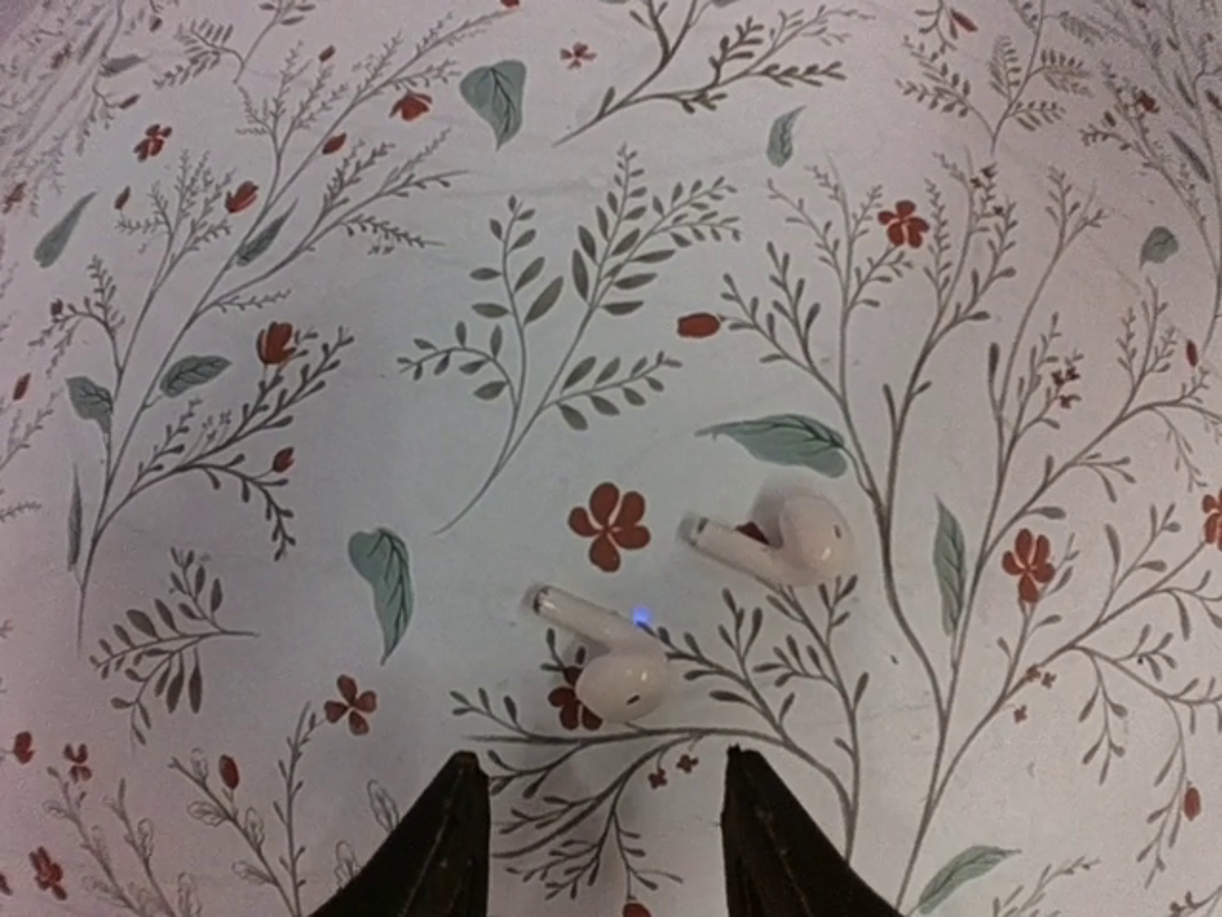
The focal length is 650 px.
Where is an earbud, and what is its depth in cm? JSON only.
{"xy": [621, 686], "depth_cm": 12.0}
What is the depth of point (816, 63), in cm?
16.1
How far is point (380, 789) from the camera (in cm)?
12.0
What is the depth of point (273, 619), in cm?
13.0
